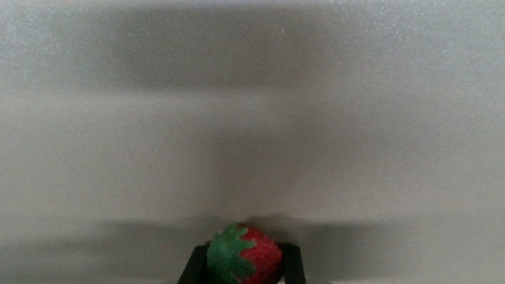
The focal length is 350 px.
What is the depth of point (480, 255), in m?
0.15
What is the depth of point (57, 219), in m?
0.16
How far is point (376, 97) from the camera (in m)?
0.13
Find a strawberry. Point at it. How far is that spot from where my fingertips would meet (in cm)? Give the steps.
Where the fingertips would meet: pixel (247, 264), depth ~ 16.4 cm
Strawberry: pixel (243, 257), depth ~ 13.5 cm
Forward = object depth - fingertip depth = 13.5 - 16.4 = -2.9 cm
Right of the fingertips ~ 0.0 cm
Down from the fingertips ~ -1.3 cm
Total distance = sqrt(forward**2 + right**2 + down**2) = sqrt((-2.9)**2 + 0.0**2 + (-1.3)**2) = 3.2 cm
